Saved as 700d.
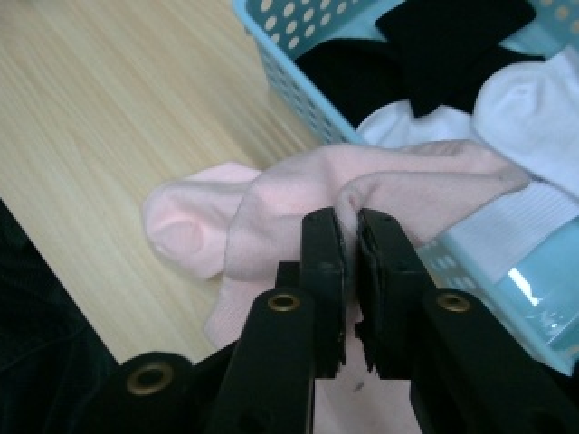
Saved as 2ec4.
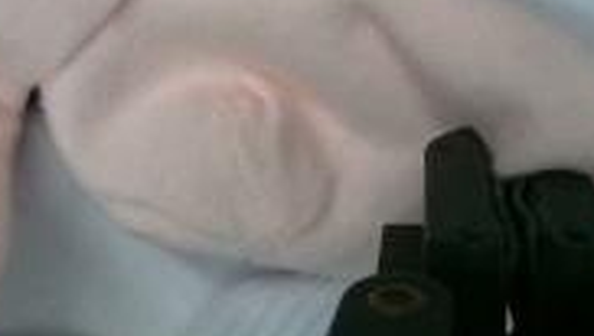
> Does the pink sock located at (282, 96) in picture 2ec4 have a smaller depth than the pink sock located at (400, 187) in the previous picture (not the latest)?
Yep.
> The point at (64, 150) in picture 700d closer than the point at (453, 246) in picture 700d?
Nope.
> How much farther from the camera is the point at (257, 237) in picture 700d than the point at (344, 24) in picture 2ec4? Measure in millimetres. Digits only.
34
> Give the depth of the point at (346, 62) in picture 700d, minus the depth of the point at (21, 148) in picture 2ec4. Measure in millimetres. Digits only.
170
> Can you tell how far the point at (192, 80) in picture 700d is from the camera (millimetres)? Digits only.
304
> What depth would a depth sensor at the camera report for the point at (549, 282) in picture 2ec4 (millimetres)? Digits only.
73
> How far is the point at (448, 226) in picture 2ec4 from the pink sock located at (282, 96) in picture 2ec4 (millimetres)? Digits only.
29
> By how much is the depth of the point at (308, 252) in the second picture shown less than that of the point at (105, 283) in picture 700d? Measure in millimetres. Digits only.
176
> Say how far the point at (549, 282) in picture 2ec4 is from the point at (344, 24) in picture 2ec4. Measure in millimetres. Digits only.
39
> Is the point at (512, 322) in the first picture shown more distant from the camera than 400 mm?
Nope.
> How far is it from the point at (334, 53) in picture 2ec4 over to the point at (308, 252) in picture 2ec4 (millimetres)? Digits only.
28
